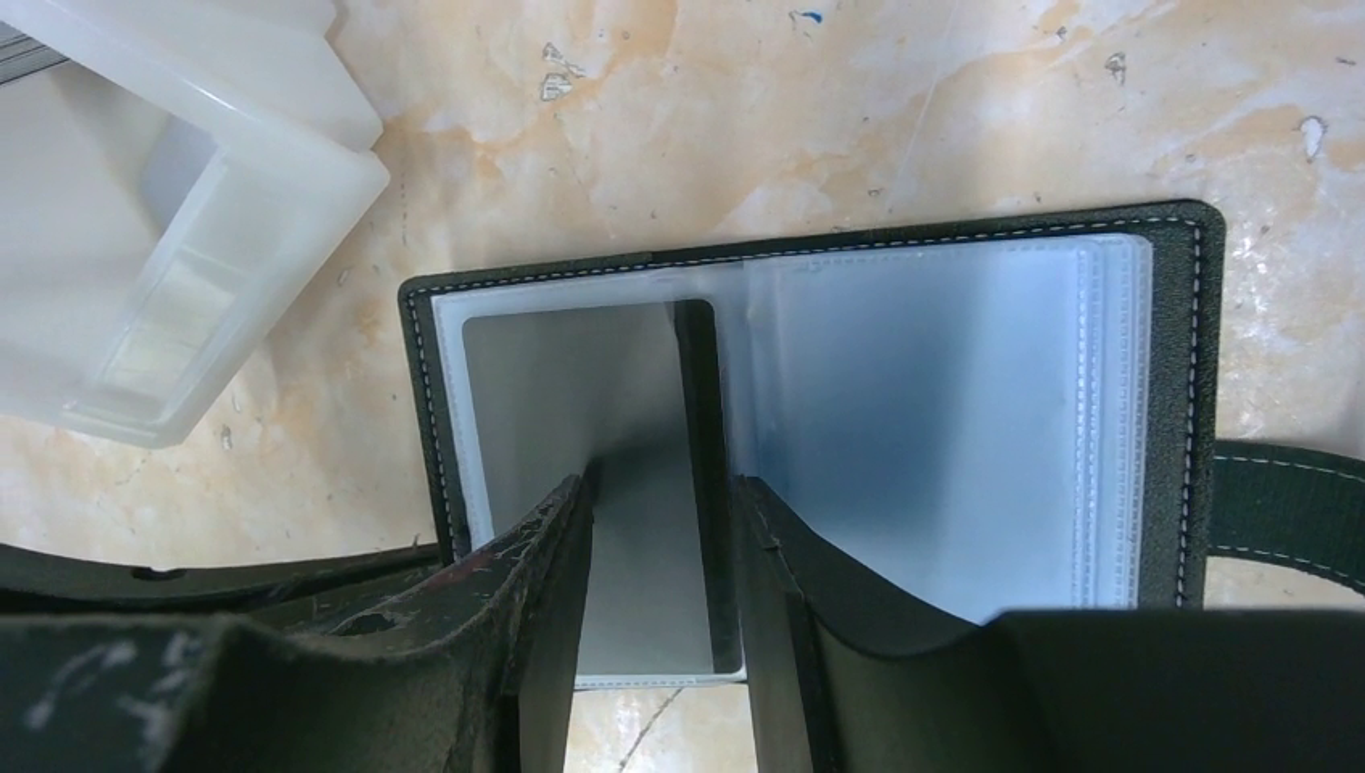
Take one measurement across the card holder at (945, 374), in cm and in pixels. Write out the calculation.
Real span ≈ 16.5 cm
Edges: (431, 492), (1211, 413)
Apparent span = sqrt((1211 - 431)^2 + (492 - 413)^2) = 784 px
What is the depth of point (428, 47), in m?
0.168
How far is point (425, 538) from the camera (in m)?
0.207
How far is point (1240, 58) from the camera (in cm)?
10.8
